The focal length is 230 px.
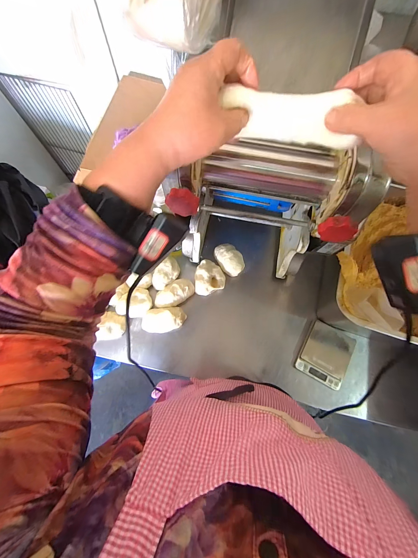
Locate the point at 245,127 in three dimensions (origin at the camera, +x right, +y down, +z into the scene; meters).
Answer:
(0.039, -0.163, 0.249)

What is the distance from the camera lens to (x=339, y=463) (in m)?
0.23

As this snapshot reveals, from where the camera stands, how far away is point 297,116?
0.785 feet

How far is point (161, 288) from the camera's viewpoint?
1.889 ft

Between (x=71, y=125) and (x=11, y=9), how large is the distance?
0.32 m

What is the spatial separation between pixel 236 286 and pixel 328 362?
0.908ft

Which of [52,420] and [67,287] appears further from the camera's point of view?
[67,287]

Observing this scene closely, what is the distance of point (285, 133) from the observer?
250mm

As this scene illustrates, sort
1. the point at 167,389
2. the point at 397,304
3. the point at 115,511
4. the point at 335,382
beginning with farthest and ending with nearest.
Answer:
the point at 167,389
the point at 335,382
the point at 397,304
the point at 115,511

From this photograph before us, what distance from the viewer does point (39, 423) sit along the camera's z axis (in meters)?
0.16

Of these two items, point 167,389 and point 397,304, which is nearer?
point 397,304

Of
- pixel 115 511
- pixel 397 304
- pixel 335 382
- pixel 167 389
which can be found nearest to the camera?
pixel 115 511

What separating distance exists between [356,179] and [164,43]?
312 millimetres

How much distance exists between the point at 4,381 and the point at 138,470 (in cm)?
12.4

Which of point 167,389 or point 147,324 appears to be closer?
point 147,324

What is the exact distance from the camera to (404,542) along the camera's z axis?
169 millimetres

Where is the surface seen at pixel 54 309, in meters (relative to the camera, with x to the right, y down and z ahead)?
(-0.131, 0.026, 0.195)

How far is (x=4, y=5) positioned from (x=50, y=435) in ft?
3.59

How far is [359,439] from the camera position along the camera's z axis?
1207 mm

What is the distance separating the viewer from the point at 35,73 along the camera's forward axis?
30.58 inches

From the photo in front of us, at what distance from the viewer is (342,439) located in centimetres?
123.6

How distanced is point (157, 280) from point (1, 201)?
0.61 meters

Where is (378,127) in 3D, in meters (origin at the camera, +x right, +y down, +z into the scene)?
(0.140, -0.125, 0.191)
